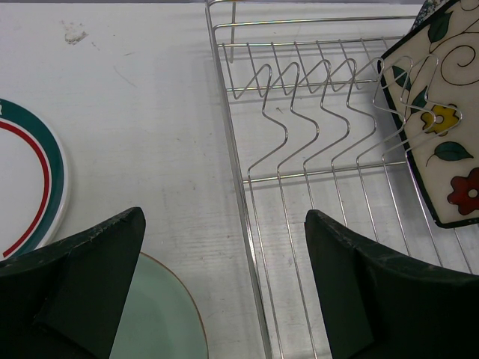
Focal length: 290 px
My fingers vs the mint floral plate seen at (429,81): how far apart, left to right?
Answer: Just about 21.1 cm right.
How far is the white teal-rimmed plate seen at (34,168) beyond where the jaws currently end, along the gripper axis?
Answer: 11.2 cm forward.
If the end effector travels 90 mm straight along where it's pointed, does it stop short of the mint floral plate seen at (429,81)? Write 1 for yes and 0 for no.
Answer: 1
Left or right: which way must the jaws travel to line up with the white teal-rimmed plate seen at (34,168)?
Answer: I'd say left.
